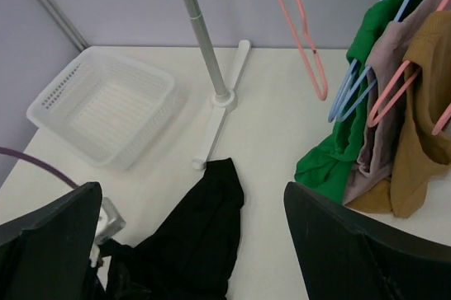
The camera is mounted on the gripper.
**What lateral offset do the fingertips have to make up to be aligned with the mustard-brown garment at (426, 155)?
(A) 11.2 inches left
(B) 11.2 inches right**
B

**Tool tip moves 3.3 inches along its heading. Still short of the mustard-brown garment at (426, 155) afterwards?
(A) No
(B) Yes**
B

